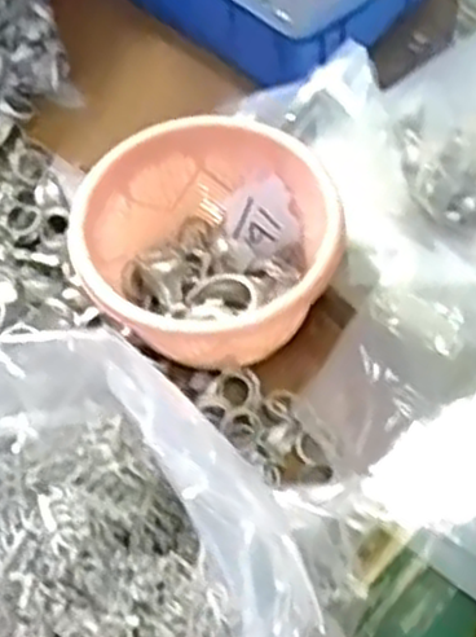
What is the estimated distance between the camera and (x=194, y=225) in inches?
23.76

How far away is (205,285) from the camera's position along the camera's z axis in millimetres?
567

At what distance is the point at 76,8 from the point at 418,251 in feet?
1.15

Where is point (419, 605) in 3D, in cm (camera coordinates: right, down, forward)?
(9.6, 15.0, 46.7)

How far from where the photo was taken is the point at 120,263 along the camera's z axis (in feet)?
1.90

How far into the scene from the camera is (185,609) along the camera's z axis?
1.198ft

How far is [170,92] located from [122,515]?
414 mm

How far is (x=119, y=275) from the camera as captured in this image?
1.902ft

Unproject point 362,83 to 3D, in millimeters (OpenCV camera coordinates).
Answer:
(75, -137, 570)

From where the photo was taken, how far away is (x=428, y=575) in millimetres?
474

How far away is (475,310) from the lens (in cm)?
54.3

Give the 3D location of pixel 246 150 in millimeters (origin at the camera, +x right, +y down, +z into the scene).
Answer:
(6, -100, 585)

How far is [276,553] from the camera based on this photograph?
34.2cm

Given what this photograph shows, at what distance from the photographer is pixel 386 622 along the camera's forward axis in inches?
18.27

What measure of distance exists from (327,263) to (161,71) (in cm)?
28.3

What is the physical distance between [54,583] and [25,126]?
1.355 feet
